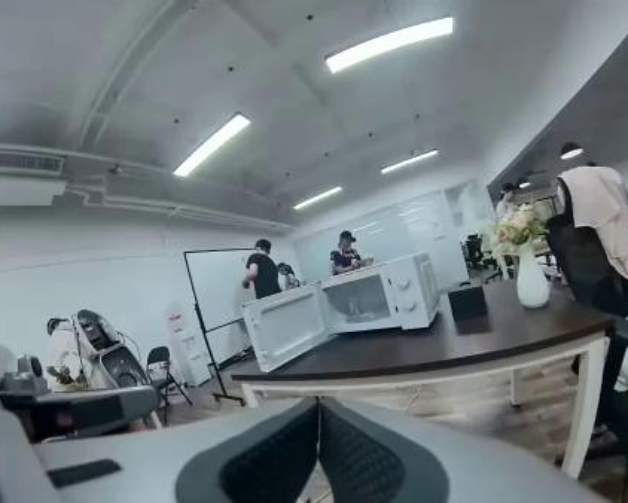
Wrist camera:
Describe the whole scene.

This is a bright office or lab with long ceiling lights and a dark table holding a white microwave with its door open, a small black box and a white vase of flowers. A few people are in the background, and there is an office chair with a light cloth over it on the right. Other equipment and a folding chair are on the left, and the dark gripper jaws are at the bottom.

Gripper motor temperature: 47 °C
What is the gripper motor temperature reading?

47 °C

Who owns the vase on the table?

Can't tell from the photo.

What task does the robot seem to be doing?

Probably something involving the open microwave.

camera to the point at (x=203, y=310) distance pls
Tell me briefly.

About 2.25 metres from the camera.

